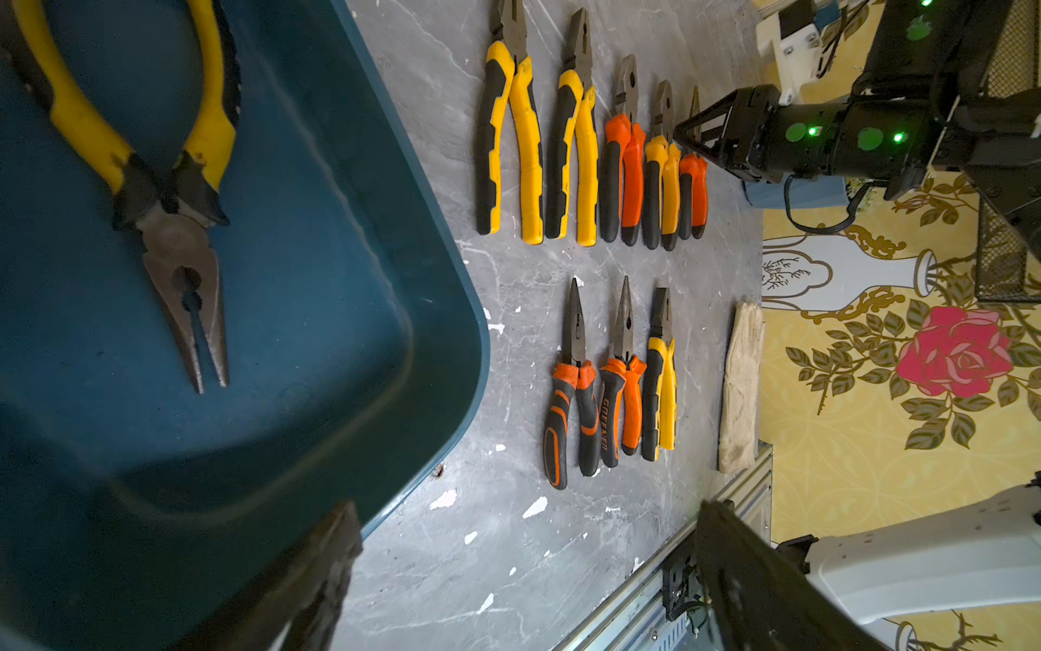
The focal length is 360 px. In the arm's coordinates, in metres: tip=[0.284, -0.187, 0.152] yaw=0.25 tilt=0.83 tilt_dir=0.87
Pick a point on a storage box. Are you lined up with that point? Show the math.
Storage box: at (338, 294)
Spot straight below the gripper: (355, 408)
Error right in the image: about -0.008 m
Error up in the image: about 0.059 m
Image right, in the arm's axes = (cos(yaw), sin(yaw)) = (cos(0.25), sin(0.25)) = (0.969, 0.247)
Image up, in the arm's axes = (-sin(yaw), cos(yaw)) = (-0.247, 0.969)
Move = error right * image right + error up * image up = -0.008 * (0.969, 0.247) + 0.059 * (-0.247, 0.969) = (-0.022, 0.055) m
New position = tip + move = (0.284, -0.187) + (-0.022, 0.055) = (0.262, -0.132) m
Distance to move = sqrt((-0.022)^2 + 0.055^2) = 0.059 m
Lined up (within 0.02 m)? 0.059 >= 0.02, so no
